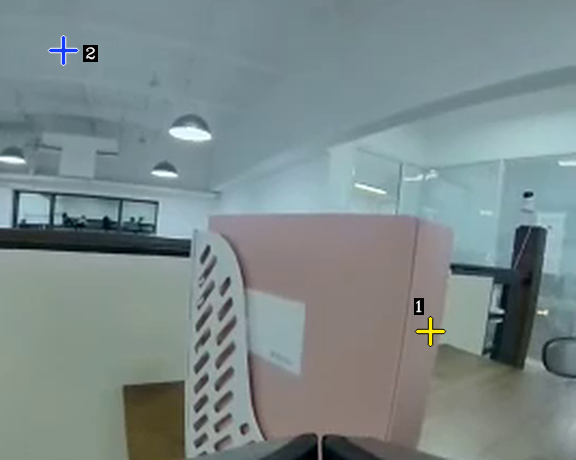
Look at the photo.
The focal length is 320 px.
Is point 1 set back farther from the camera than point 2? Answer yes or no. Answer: no
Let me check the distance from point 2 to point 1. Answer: 4.80 metres
